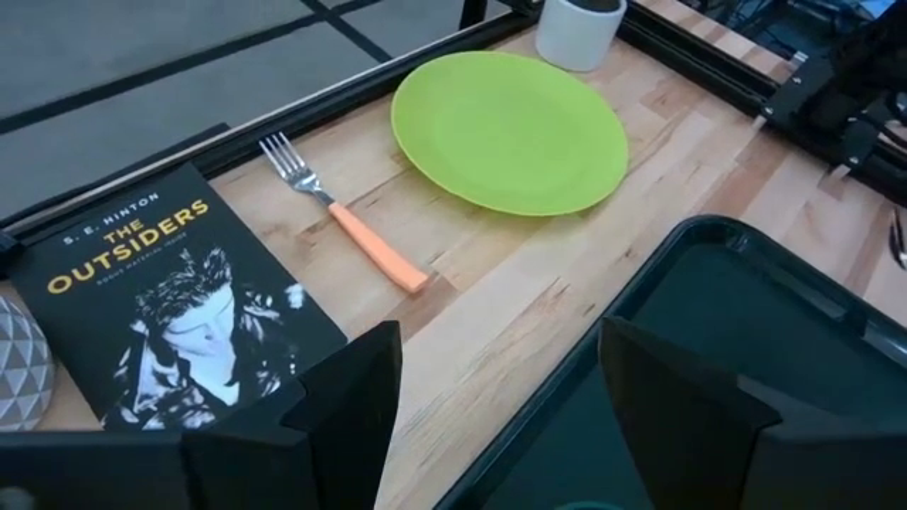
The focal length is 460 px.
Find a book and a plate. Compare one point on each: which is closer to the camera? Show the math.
Book: at (184, 325), depth ≈ 31.5 cm
Plate: at (508, 132), depth ≈ 50.2 cm
Depths: 31.5 < 50.2
Answer: book
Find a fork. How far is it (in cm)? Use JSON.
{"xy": [294, 170], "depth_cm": 42.7}
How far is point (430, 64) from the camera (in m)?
0.52
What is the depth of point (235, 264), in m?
0.34
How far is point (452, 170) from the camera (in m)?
0.45
